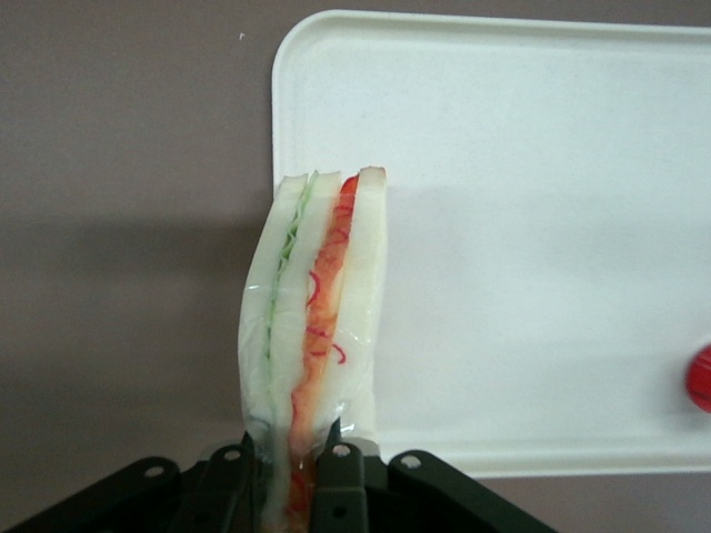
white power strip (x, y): not visible
3D dist the sandwich at pixel [318, 333] to point [38, 284]: 207 mm
